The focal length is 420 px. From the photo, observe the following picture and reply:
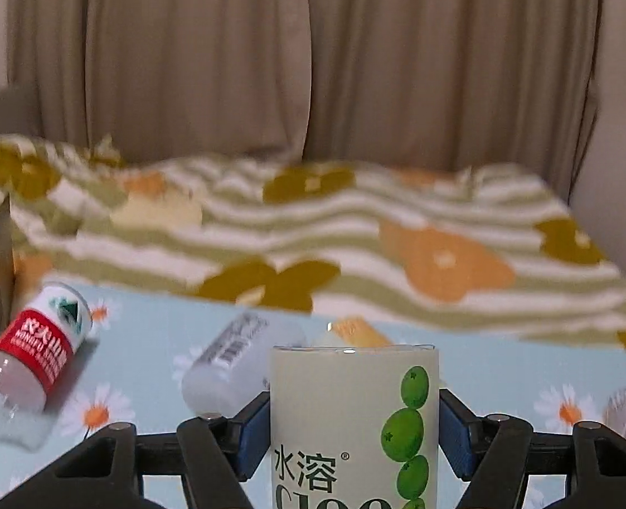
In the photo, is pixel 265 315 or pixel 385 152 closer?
pixel 265 315

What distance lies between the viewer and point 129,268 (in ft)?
2.628

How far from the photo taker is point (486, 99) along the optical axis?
49.34 inches

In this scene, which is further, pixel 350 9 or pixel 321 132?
pixel 321 132

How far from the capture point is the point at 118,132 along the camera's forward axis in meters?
1.496

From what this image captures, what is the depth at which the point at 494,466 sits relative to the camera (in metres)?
0.071

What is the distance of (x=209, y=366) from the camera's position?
9.09 inches

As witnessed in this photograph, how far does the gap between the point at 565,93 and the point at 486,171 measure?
15.55 inches

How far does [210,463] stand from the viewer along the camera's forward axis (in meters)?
0.078

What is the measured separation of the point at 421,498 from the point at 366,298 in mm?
546

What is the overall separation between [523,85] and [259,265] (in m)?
1.079

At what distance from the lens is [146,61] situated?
4.340 feet

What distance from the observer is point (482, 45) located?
3.807 feet

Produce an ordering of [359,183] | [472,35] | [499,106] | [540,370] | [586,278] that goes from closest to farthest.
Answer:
[540,370] → [586,278] → [359,183] → [472,35] → [499,106]

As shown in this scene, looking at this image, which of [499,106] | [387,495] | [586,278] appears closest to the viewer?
[387,495]

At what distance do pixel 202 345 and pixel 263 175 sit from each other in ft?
3.127

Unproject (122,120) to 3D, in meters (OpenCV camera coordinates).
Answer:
(-0.751, -0.543, 1.461)

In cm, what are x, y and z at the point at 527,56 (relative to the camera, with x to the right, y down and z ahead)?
(68.0, -68.6, 113.6)

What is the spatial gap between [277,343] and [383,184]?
0.895 meters

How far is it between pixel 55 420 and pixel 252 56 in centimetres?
123.5

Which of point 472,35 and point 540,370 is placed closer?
point 540,370

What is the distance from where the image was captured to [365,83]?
1279 mm

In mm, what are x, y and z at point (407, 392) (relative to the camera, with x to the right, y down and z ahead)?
(27, 39, 111)
